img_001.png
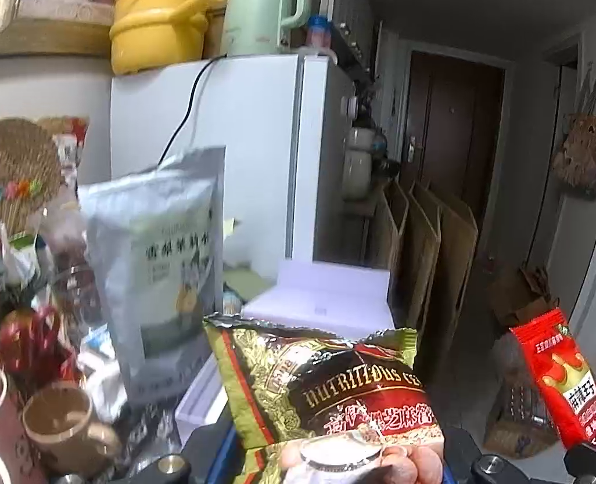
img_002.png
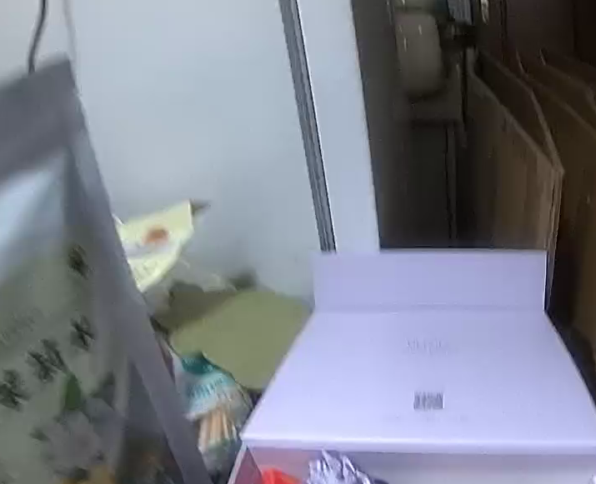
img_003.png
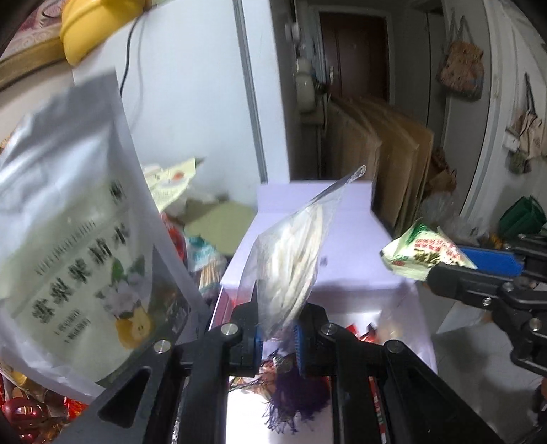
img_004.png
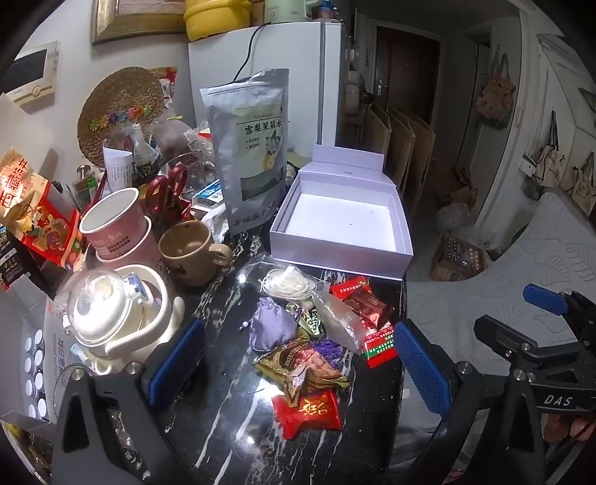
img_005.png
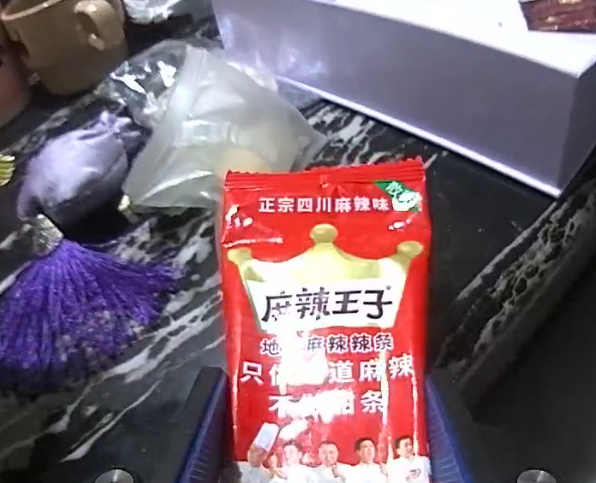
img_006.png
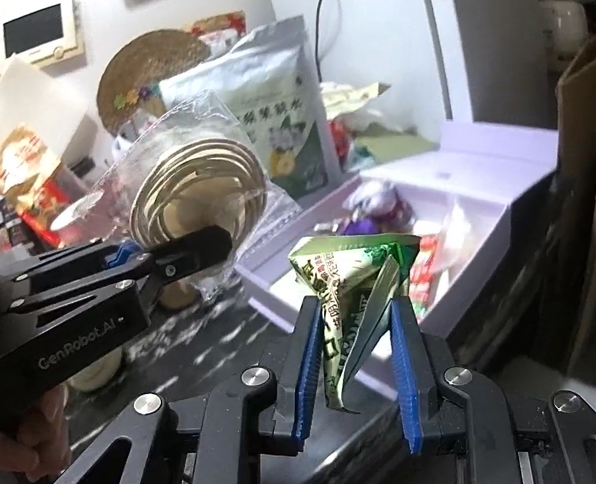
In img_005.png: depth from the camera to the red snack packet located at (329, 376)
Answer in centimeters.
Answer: 11.3 cm, roughly.
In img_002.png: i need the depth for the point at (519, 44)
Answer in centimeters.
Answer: About 284.5 cm.
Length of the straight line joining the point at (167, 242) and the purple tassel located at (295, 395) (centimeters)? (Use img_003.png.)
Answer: The distance is about 17.3 cm.
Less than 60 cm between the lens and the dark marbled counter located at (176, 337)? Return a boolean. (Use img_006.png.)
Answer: True
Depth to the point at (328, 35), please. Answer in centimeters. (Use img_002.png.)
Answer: 39.0 cm, roughly.
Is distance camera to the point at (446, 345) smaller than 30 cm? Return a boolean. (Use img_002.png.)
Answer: False
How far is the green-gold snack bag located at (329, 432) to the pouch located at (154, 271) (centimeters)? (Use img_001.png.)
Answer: Roughly 33.0 cm in a straight line.
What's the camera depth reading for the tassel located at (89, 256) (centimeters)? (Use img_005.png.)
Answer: Looks like 22.0 cm.
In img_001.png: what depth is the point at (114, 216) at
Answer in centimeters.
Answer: It's about 31.6 cm away.
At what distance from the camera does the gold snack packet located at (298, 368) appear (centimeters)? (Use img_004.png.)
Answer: Depth: 20.7 cm.
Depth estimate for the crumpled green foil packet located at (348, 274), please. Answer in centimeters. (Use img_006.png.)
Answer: Approximately 11.9 cm.
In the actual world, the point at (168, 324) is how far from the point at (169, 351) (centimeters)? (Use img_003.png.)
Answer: It comes to 13.7 cm.
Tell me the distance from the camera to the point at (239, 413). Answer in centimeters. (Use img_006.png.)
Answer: Its depth is about 7.1 cm.
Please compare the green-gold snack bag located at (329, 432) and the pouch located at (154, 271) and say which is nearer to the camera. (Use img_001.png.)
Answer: The green-gold snack bag, by the look of it.
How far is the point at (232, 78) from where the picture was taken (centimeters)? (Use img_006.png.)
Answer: The point at (232, 78) sits about 39.8 cm away.
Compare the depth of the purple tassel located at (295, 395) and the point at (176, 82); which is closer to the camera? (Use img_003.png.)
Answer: The purple tassel located at (295, 395) is nearer.
